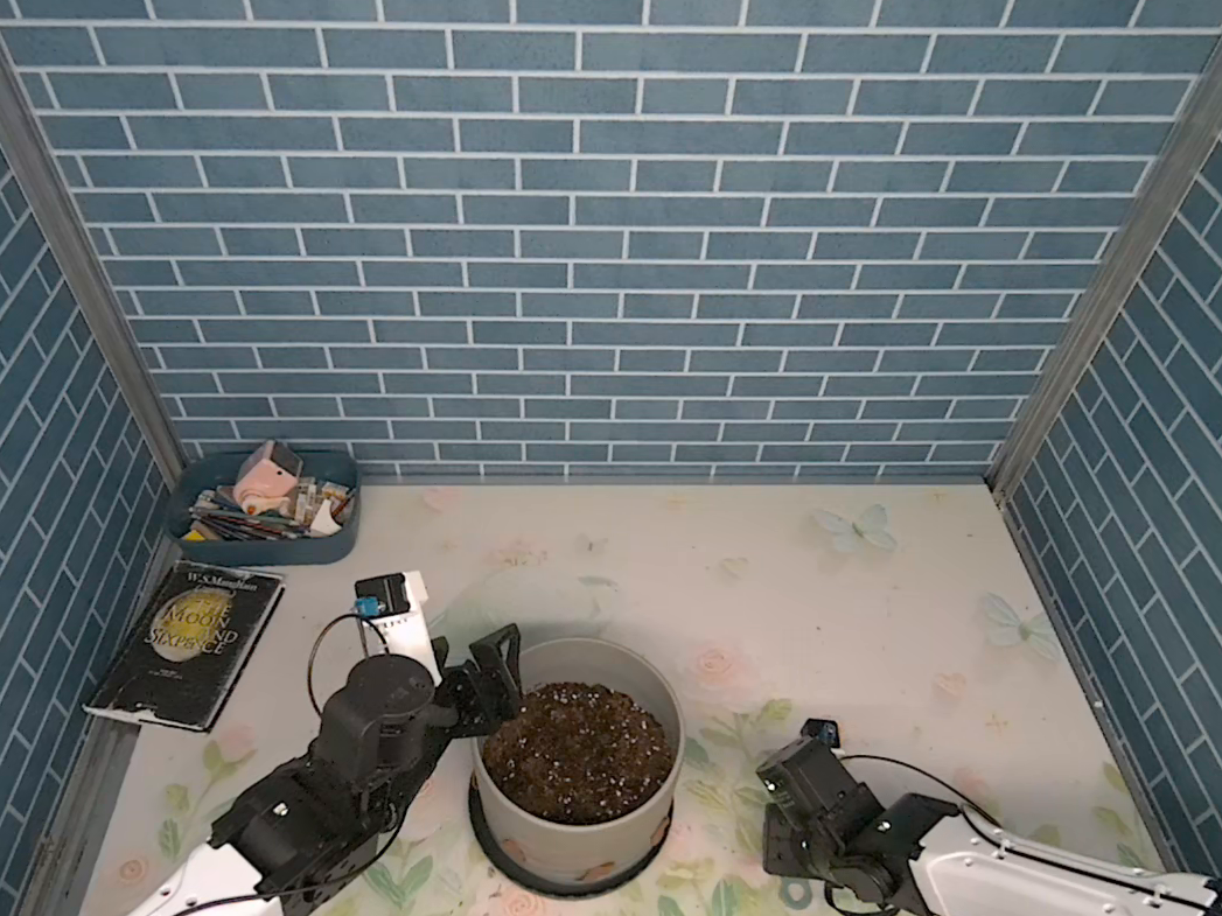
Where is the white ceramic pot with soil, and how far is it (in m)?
(584, 787), 0.827 m
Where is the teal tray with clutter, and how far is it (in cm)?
(269, 501), 113.0 cm
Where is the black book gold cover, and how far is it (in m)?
(189, 643), 1.035 m
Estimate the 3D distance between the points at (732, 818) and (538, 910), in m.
0.227
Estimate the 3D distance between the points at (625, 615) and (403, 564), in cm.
30.2
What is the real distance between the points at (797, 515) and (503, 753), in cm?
58.9
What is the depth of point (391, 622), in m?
0.639
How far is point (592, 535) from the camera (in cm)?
117.4
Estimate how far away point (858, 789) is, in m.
0.704
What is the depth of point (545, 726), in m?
0.878
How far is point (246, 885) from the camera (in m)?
0.507
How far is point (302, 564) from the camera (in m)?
1.137
